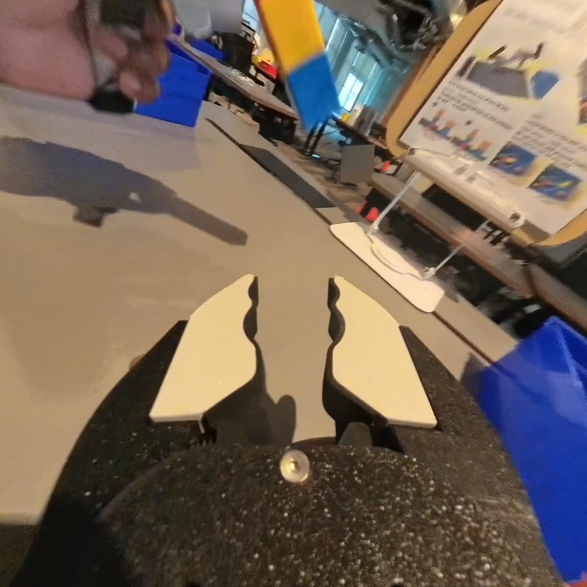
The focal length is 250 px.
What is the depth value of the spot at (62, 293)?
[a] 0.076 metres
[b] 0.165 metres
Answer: [b] 0.165 metres
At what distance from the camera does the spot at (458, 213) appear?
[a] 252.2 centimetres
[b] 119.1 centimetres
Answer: [a] 252.2 centimetres
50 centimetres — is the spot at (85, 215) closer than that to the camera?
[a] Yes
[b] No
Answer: [a] Yes
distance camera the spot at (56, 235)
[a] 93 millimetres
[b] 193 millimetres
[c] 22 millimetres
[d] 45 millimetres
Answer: [b] 193 millimetres
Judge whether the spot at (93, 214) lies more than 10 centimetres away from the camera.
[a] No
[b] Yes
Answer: [b] Yes
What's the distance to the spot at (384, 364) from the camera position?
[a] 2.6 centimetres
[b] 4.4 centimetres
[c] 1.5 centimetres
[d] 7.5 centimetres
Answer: [d] 7.5 centimetres
